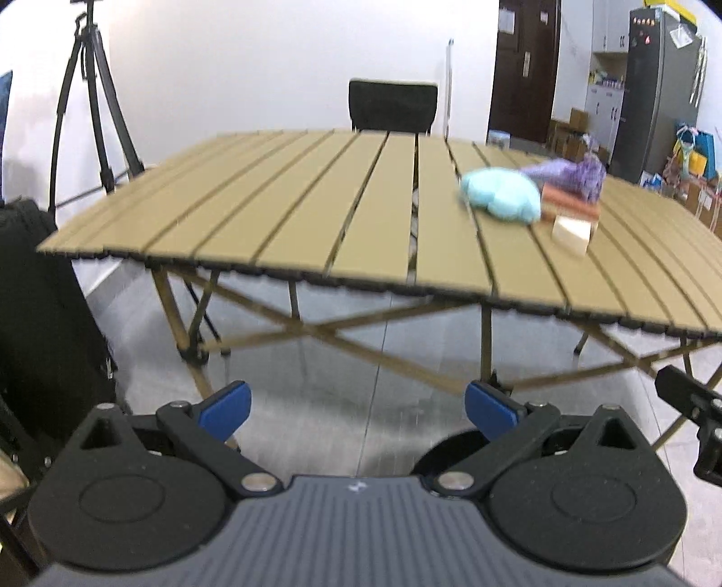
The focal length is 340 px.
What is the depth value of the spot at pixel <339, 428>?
26.7 inches, roughly.
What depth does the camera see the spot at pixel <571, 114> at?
I'd say 120.7 inches.
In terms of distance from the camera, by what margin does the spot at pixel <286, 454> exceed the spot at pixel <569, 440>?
Looks like 21.3 inches.
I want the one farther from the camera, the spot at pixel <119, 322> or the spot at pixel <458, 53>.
It's the spot at pixel <458, 53>.
